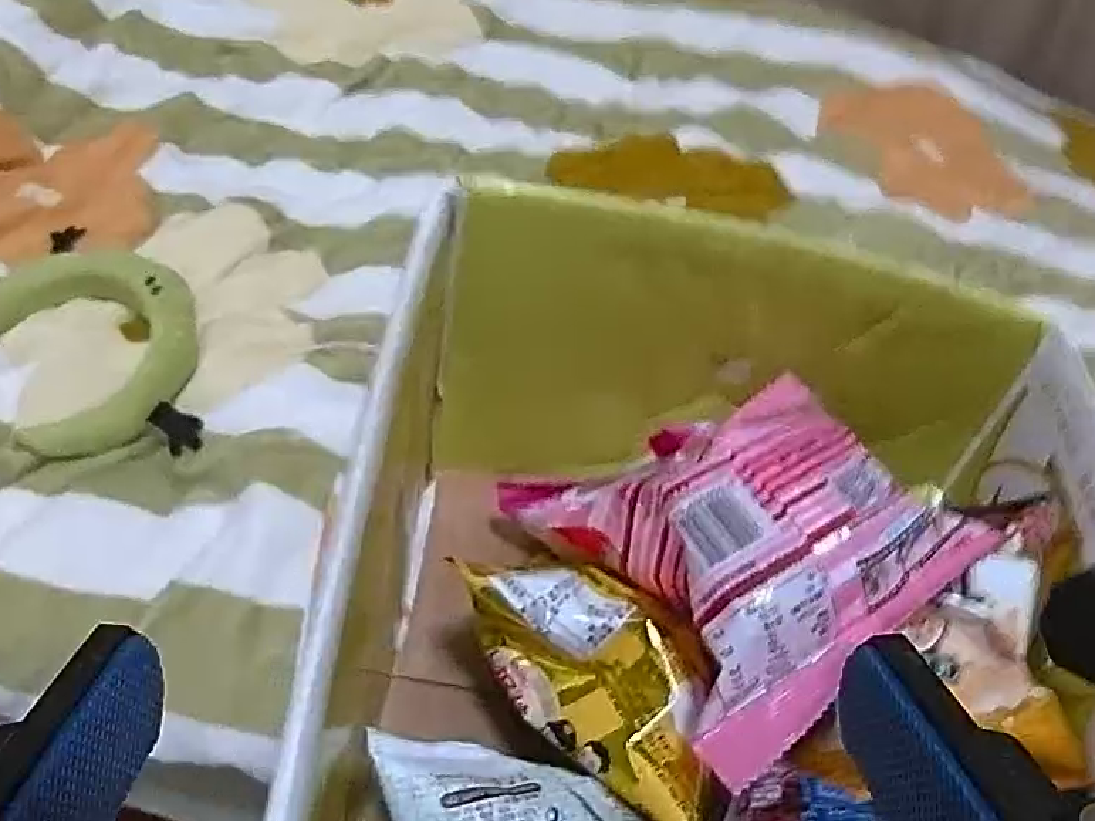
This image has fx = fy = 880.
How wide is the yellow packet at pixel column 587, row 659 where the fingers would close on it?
approximately 50 mm
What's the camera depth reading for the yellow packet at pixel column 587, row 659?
approximately 253 mm
